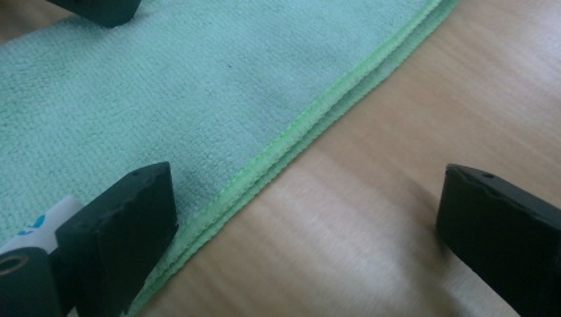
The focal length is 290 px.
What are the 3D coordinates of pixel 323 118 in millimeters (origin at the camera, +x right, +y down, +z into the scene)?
(17, -16, 113)

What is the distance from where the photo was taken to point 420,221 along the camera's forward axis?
9.9 cm

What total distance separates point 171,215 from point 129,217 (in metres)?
0.017

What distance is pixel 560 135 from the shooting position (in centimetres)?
11.2

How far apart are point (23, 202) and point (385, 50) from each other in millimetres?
141

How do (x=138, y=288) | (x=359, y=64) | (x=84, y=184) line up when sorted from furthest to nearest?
(x=359, y=64) → (x=84, y=184) → (x=138, y=288)

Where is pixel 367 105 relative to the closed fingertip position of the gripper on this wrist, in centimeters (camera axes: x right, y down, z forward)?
(2.7, -2.9, 0.6)

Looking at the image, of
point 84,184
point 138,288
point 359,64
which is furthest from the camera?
point 359,64

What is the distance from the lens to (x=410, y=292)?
0.090 m

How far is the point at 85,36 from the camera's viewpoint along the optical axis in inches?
4.94

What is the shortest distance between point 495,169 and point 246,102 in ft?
0.319

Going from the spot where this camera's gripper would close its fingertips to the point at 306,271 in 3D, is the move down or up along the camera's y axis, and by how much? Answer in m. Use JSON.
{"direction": "down", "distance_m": 0.030}

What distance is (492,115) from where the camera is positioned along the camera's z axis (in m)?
0.116

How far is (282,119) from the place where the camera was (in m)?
0.110

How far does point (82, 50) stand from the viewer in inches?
4.78

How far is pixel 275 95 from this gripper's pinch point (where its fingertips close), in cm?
3.3

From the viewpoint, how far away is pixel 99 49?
4.83 inches

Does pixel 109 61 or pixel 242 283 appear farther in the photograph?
pixel 109 61

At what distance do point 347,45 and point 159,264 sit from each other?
110 mm

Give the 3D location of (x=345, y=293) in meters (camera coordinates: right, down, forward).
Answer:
(0.021, 0.043, 0.090)

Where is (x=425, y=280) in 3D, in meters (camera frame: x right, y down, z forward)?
(0.046, 0.039, 0.091)

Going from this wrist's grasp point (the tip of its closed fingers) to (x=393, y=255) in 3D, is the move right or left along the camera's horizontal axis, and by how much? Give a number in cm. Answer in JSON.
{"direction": "right", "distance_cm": 2.8}

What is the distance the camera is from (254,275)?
0.092 meters

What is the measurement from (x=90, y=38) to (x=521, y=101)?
186 millimetres

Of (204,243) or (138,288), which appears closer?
(138,288)

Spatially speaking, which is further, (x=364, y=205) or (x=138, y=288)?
(x=364, y=205)

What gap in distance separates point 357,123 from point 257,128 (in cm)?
4.0
